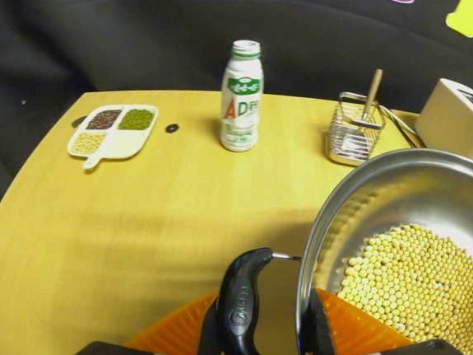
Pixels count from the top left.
If each half of the frame held a separate inventory, which half's inventory, left or right, would contain the divided dish @ (x=112, y=130)?
Answer:
left
If you ran np.fliplr on the photo, which side would the steel pot @ (x=438, y=201) appear on, left or right?
Answer:
left
